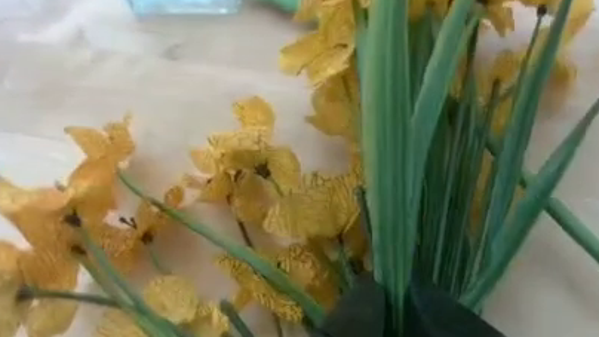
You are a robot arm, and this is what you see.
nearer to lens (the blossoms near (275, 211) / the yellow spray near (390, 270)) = yellow spray
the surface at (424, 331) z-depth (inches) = 3
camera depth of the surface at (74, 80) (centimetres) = 22
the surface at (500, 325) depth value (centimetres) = 13
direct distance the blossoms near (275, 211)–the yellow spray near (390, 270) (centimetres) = 4
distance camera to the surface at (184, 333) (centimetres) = 13
